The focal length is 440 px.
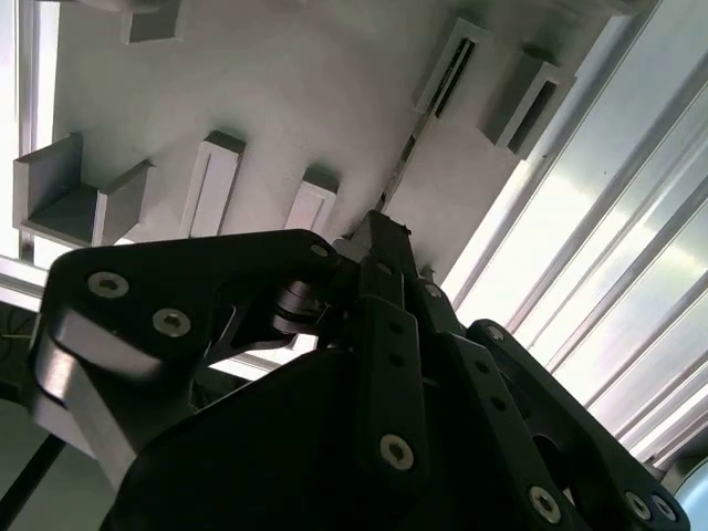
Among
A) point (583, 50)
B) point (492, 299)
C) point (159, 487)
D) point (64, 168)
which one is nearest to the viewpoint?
point (159, 487)

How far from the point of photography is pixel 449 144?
200 mm

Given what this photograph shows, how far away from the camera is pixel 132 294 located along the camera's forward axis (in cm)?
7.5

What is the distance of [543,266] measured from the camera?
23.9 centimetres

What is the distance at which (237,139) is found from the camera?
0.664ft

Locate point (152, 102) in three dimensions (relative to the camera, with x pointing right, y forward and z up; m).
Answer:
(-0.090, 0.196, 0.072)

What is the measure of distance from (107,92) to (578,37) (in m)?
0.202

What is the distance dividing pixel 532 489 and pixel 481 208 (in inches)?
6.49

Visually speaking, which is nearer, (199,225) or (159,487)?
(159,487)

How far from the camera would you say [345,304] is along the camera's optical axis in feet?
0.384

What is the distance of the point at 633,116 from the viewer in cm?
19.8

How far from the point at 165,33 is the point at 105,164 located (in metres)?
0.075

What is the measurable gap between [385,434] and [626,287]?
0.230 metres

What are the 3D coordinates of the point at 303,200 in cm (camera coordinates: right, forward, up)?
(-2.3, 20.7, 2.9)

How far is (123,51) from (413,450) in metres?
0.199

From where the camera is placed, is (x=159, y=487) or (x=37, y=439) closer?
(x=159, y=487)

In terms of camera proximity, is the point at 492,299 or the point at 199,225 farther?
the point at 492,299

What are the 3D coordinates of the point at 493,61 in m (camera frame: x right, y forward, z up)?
(0.059, 0.182, 0.084)

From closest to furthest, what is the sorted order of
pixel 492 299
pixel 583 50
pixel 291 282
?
pixel 291 282 → pixel 583 50 → pixel 492 299

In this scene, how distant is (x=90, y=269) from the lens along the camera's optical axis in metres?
0.075

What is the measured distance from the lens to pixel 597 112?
198mm

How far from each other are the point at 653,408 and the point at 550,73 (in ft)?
0.811

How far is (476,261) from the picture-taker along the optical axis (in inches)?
9.43
